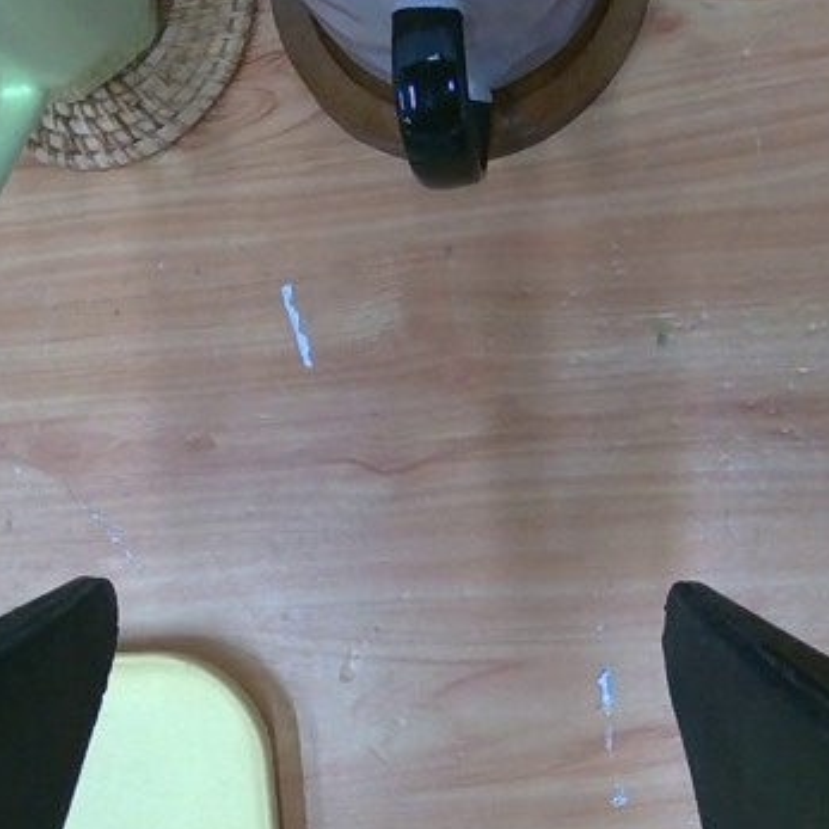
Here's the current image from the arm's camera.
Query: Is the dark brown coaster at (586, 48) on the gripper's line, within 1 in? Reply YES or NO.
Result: NO
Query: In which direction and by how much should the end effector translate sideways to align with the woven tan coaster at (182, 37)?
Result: Left 2.6 in
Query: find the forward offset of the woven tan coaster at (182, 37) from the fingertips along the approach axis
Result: About 7.9 in
